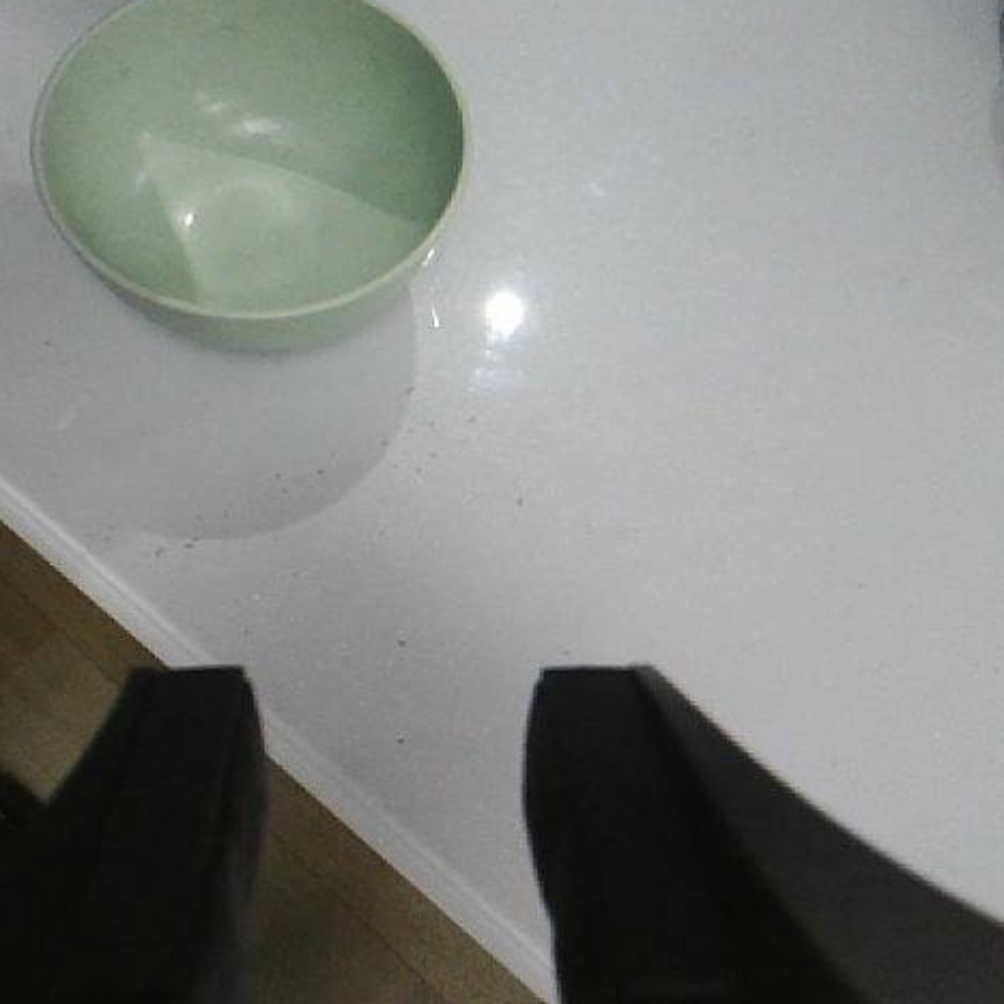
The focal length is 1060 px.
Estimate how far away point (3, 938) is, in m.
0.075
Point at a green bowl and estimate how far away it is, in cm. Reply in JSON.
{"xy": [250, 162], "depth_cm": 37.6}
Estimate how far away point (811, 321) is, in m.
0.381
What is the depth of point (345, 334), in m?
0.368
